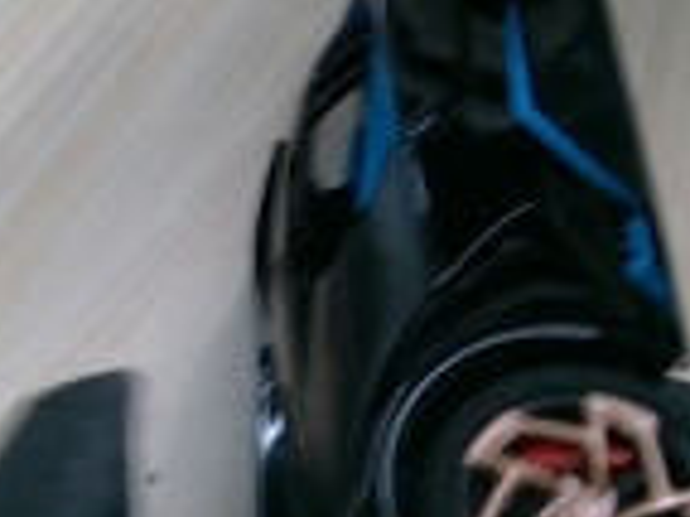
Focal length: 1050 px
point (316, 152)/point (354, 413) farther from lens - Point (316, 152).
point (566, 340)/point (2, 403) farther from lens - Point (2, 403).
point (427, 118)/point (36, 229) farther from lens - Point (36, 229).
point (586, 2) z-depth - 4.1 inches.
